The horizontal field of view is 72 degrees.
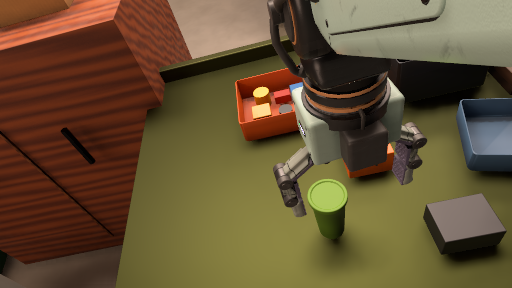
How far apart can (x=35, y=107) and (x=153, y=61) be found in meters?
0.379

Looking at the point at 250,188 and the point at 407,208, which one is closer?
the point at 407,208

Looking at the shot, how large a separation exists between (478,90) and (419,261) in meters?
0.484

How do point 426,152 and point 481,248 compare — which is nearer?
point 481,248

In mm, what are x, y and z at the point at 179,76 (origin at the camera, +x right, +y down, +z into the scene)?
(-255, -225, 1169)

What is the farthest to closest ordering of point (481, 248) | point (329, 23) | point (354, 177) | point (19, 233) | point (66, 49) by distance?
point (19, 233), point (66, 49), point (354, 177), point (481, 248), point (329, 23)

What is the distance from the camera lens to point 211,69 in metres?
1.161

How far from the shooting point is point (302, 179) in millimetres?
800

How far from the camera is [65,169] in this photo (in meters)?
1.276

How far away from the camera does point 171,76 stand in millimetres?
1166

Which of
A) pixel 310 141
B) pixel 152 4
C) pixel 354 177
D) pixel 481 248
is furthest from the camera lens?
pixel 152 4

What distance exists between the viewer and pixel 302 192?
2.548 ft

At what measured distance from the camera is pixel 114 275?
1.599m

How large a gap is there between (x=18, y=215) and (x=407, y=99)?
60.29 inches

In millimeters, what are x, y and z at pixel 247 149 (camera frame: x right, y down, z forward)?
(-22, 14, 900)

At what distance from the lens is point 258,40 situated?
104.55 inches

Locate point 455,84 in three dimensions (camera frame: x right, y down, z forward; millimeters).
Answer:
(484, -144, 851)

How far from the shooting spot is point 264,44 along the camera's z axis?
1118 mm

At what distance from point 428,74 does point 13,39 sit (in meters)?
1.075

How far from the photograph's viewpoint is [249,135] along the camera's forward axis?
2.946ft

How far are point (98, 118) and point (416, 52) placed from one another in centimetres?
116.6

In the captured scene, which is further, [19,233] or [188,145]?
[19,233]

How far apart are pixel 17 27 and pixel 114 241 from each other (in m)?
1.038
